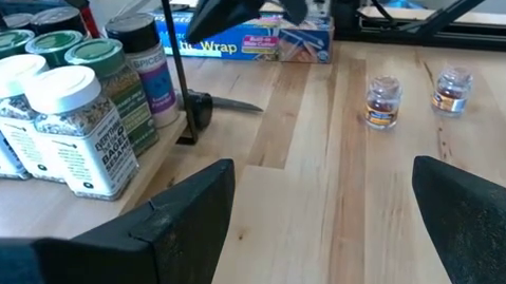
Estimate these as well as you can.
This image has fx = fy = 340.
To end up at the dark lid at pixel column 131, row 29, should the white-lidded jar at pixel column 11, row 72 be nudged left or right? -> Right
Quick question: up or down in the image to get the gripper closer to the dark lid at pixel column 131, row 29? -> Up
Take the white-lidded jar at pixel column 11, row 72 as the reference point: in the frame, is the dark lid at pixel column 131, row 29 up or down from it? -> Up
